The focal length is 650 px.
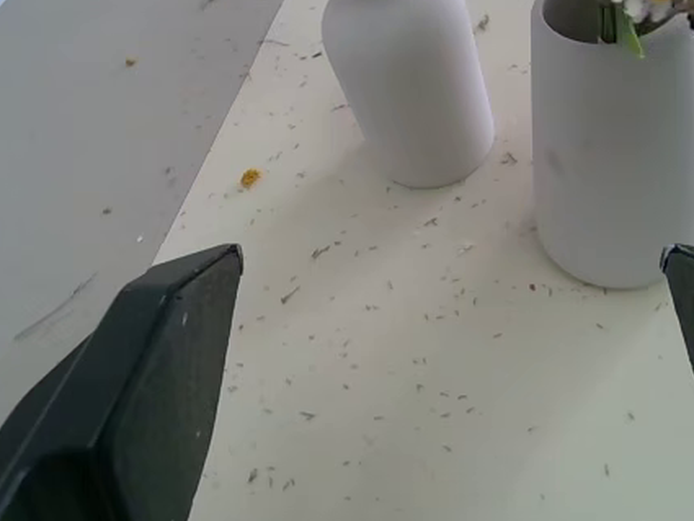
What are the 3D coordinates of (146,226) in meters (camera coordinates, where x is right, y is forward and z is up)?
(-0.137, 0.450, 0.024)

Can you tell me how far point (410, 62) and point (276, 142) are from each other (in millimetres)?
165

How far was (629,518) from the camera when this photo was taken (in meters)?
0.25

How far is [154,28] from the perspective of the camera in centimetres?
58.9

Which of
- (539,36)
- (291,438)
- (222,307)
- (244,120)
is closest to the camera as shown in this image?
(222,307)

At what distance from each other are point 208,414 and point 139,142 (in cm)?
45.3

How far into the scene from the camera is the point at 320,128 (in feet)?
1.45

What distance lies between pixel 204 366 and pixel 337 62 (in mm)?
256

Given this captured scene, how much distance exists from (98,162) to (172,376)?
0.47m

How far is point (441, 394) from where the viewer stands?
0.31 meters

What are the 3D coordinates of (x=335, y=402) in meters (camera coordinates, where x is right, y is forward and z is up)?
(-0.005, 0.328, -0.071)

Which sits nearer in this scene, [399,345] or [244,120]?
[399,345]

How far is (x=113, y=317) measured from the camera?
7.5 centimetres

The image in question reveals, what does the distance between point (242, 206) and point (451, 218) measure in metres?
0.14

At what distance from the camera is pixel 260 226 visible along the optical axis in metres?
0.41

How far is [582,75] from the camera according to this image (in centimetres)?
20.9

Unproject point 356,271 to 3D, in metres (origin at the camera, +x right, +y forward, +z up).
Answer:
(0.006, 0.366, -0.006)

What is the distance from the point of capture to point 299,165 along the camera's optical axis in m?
0.43

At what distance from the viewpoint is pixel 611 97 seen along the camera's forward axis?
0.688ft

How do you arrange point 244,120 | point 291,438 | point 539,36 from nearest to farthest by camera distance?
point 539,36, point 291,438, point 244,120

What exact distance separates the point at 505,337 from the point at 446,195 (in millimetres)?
98

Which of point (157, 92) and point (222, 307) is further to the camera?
point (157, 92)
